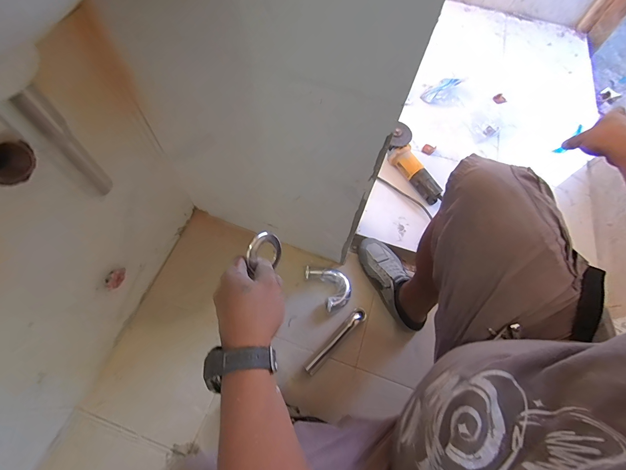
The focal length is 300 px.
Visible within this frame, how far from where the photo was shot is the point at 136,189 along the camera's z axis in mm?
691

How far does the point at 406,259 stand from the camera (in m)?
0.89

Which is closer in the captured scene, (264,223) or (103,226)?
(103,226)

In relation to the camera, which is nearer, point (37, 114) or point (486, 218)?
point (37, 114)

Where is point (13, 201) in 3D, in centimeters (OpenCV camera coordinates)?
(-52.7, -6.0, 53.2)

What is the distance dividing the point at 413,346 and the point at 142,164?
79.2cm

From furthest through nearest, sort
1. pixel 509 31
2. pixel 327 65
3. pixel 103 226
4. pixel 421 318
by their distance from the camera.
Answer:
pixel 509 31 > pixel 421 318 > pixel 103 226 > pixel 327 65

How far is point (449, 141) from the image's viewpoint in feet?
3.56

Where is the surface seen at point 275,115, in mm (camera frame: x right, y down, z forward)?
(-57, -185, 467)

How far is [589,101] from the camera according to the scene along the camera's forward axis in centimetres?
132.9

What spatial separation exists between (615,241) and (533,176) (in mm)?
711

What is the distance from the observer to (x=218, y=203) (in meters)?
0.86

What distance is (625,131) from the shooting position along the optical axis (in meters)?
0.47

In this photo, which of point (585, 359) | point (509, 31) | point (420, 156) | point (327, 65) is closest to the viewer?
point (585, 359)

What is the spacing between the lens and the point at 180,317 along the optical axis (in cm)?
77.7

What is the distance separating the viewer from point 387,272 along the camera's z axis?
31.38 inches

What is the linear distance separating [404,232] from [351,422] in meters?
0.58

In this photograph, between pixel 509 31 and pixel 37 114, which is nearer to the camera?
pixel 37 114

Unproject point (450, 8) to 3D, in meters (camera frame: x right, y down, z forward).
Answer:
(0.671, -1.103, 1.469)

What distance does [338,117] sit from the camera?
43.0 centimetres

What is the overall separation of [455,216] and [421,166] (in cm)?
52.3

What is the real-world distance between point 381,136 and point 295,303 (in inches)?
21.19

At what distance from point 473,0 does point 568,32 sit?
18.25 inches
